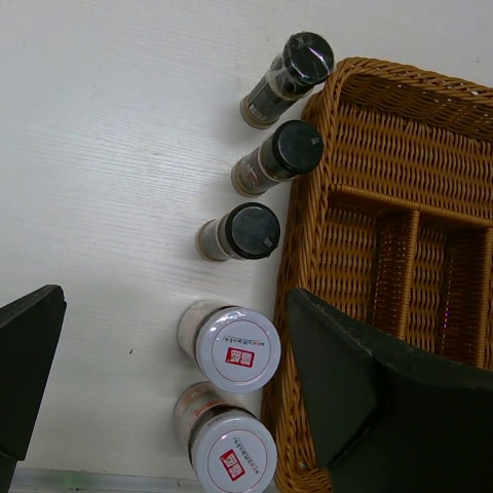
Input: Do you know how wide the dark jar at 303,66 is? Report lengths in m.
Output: Around 0.037 metres
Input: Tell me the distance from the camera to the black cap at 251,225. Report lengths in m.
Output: Around 0.281 metres
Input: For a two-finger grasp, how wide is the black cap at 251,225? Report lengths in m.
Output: Around 0.039 metres
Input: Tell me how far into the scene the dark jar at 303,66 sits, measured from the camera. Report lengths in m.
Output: Around 0.295 metres
